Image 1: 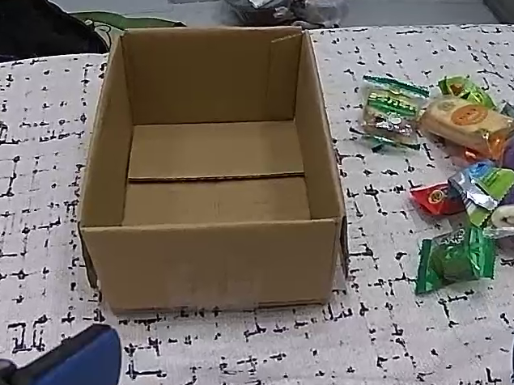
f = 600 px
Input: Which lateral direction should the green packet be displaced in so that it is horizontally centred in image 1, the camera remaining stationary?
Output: left
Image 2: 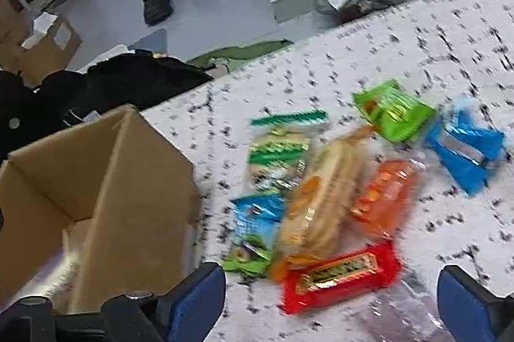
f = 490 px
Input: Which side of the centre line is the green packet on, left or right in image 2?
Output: right
